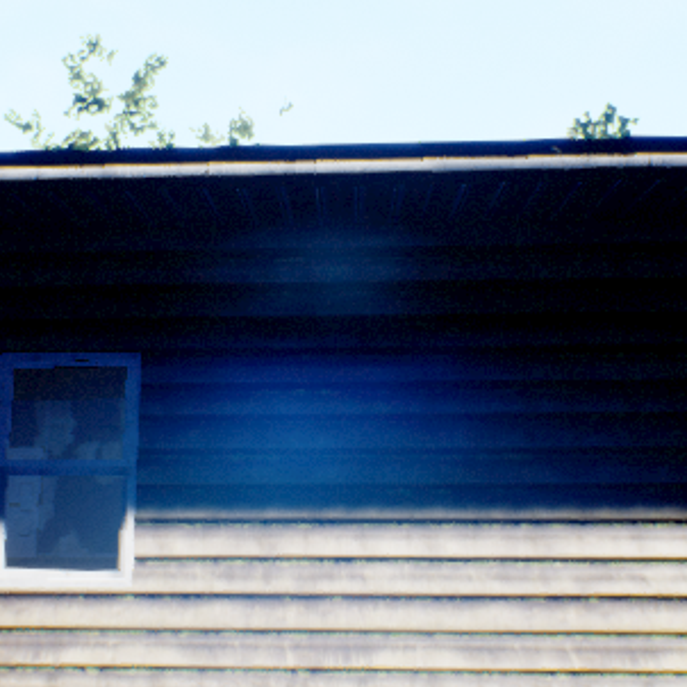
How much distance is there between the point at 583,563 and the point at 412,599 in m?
1.14

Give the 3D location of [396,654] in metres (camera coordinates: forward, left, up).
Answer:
(4.76, -0.34, -2.01)

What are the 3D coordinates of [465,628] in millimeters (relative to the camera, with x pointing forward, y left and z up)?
(4783, -784, -1855)

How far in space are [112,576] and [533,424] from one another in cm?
304

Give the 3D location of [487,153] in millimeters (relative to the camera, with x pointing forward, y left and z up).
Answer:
(4000, -782, 1041)

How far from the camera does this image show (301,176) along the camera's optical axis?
13.4 feet

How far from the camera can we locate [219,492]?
195 inches

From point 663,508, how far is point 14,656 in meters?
4.41

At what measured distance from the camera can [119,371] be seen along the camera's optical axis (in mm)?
10950

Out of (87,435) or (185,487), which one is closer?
(185,487)

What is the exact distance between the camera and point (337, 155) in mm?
3998

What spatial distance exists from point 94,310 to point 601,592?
13.0 ft

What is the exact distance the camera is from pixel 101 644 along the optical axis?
4.79 m

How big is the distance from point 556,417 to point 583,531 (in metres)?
0.76

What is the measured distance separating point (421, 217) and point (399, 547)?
7.45ft

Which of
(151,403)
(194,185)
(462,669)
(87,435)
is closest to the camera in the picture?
(194,185)

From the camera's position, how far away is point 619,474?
4.94m

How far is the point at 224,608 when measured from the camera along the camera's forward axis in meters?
4.82

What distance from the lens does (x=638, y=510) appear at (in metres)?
4.90

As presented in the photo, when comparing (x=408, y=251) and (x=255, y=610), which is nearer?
(x=255, y=610)

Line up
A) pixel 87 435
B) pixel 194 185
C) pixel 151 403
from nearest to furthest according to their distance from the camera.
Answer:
pixel 194 185 → pixel 151 403 → pixel 87 435

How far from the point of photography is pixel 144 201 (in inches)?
188

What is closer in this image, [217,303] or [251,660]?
[251,660]
